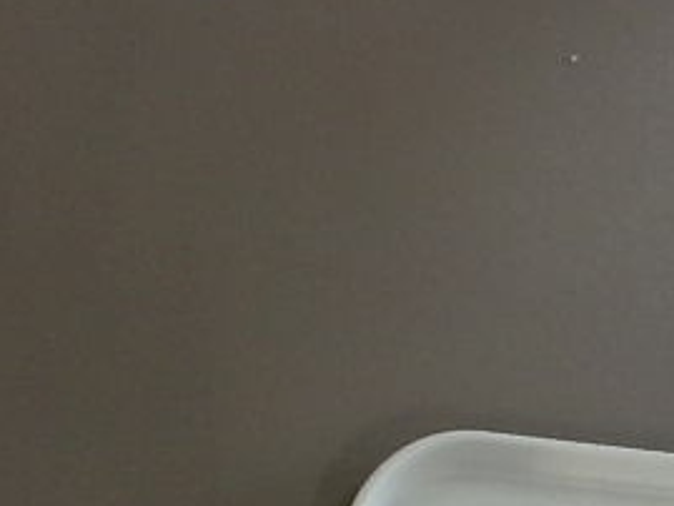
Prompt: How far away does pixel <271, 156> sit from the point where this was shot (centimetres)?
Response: 33.2 centimeters

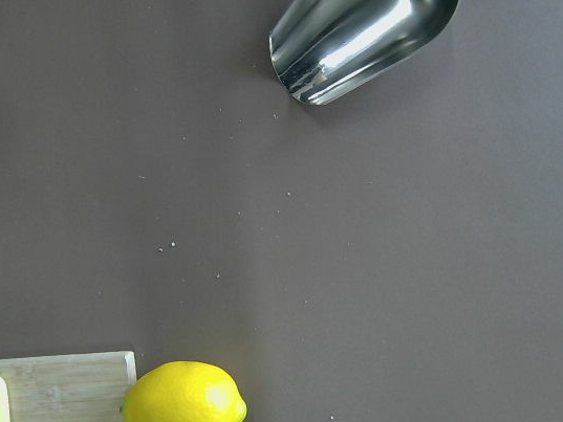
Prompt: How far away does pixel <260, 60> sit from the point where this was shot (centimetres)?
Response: 38.7 centimeters

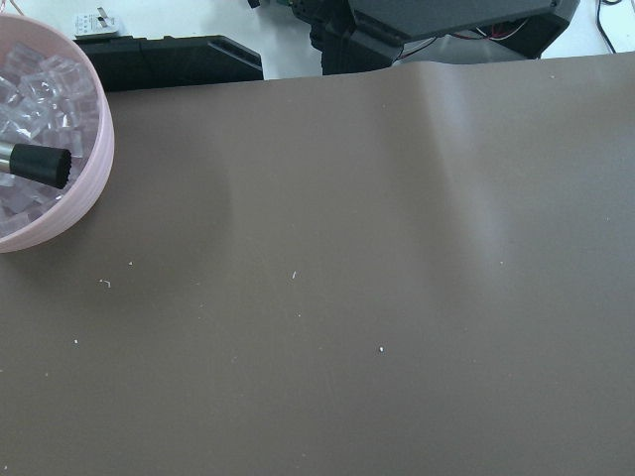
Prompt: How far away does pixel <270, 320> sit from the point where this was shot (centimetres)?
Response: 40.6 centimeters

